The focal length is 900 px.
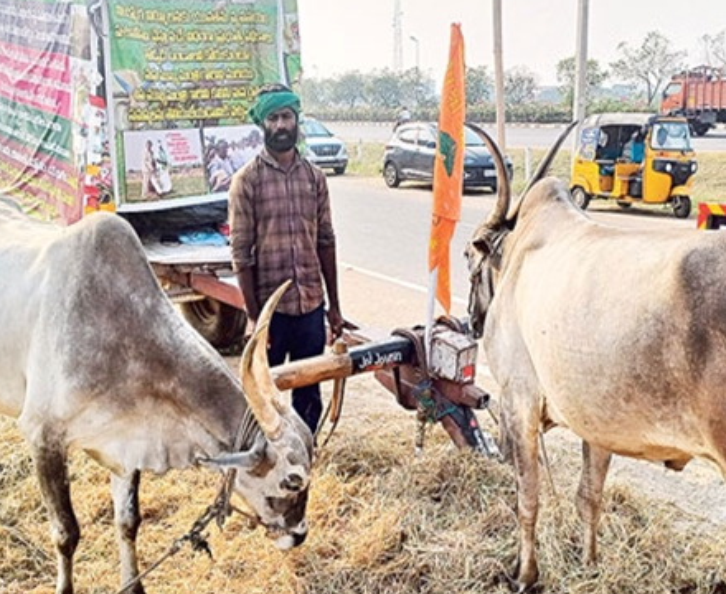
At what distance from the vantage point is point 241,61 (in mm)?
7759

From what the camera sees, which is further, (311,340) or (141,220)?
(141,220)

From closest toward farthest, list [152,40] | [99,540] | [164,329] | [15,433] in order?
1. [164,329]
2. [99,540]
3. [15,433]
4. [152,40]

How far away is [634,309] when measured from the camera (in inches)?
121

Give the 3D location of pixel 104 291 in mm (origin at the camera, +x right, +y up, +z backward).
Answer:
(-1091, 24, -3868)

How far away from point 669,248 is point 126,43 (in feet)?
16.9

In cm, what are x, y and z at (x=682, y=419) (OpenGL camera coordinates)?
(106, -41, -295)

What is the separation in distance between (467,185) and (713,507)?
1582cm

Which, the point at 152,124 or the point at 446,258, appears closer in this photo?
the point at 446,258

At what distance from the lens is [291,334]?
202 inches

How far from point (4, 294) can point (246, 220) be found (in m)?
1.26

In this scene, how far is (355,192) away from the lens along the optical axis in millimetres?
20893

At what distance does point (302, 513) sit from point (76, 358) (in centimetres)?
115

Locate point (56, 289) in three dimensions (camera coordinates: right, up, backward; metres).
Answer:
(-1.31, 0.03, -3.94)

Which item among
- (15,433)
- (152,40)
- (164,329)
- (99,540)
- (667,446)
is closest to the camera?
(667,446)

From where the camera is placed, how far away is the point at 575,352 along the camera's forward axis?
338 cm

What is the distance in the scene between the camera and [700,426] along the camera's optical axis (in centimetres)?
288

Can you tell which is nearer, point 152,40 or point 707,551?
point 707,551

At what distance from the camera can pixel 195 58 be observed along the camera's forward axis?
24.6ft

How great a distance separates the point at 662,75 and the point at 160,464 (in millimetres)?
64144

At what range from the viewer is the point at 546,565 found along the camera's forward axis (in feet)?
13.3

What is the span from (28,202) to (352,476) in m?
4.51

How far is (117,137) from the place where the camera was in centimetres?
708
